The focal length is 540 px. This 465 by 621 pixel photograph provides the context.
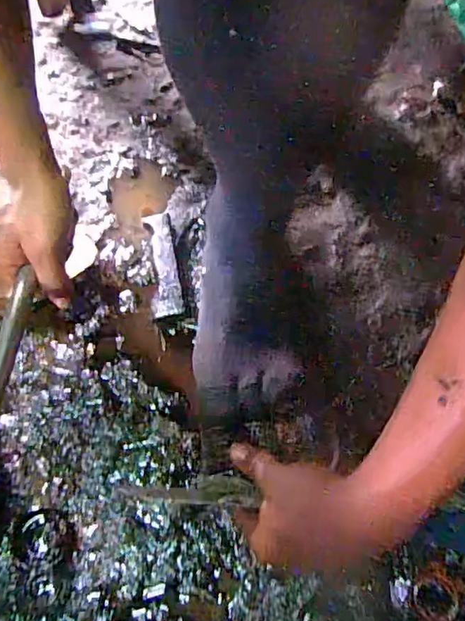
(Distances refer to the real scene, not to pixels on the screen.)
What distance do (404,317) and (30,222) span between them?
0.35 m

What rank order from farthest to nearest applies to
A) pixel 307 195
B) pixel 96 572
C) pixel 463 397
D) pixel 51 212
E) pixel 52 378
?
pixel 307 195 → pixel 52 378 → pixel 96 572 → pixel 51 212 → pixel 463 397

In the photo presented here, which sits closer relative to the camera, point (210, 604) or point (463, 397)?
point (463, 397)

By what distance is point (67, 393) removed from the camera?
502 mm

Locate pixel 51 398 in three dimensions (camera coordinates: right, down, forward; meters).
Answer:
(-0.170, 0.083, 0.499)

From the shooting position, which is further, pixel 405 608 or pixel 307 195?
pixel 307 195

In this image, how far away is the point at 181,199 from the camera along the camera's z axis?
1.921ft

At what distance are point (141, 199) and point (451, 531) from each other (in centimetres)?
44.2

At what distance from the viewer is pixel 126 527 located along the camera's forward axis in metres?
0.45

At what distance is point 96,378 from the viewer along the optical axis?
50.8 cm

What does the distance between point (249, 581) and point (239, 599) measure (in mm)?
16

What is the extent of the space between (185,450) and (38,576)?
15.8 cm

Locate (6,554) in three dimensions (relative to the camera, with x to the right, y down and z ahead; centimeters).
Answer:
(-19.0, 20.5, 43.9)

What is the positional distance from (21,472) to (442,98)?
1.928ft

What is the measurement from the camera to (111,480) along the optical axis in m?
0.47

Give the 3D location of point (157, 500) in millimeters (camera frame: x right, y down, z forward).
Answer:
(-65, 165, 461)

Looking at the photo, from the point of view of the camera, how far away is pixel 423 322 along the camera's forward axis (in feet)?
1.75

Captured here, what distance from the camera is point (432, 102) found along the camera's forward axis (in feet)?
2.03

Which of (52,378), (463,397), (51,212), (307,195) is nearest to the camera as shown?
(463,397)

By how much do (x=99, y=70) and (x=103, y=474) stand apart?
47.1cm

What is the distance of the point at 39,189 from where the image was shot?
39.1 centimetres

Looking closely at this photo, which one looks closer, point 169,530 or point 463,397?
point 463,397

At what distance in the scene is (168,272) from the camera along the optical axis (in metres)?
0.53
